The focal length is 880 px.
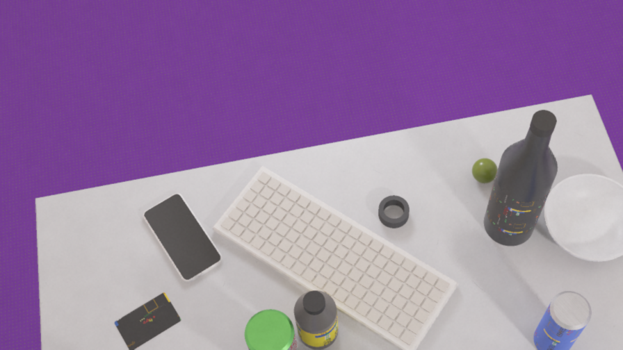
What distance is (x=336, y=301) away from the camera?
129.0 cm

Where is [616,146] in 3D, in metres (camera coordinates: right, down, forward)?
(0.810, -0.077, 2.351)

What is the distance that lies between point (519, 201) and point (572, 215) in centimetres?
18.6

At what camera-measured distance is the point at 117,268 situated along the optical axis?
4.421 ft

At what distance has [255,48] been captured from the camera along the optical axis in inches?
100.87

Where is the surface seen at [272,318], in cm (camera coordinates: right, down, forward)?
(-5.2, 19.0, 117.0)

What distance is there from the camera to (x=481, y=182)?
4.478 feet

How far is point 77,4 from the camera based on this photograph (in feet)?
8.77

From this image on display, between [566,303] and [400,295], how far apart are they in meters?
0.25

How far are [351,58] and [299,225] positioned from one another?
4.126 feet

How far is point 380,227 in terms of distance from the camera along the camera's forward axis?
1.36m

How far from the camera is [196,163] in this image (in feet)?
7.85

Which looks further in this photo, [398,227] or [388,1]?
[388,1]

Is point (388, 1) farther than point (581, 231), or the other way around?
point (388, 1)

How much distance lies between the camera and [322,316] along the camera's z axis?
118.8 centimetres

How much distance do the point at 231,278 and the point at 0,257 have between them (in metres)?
1.18
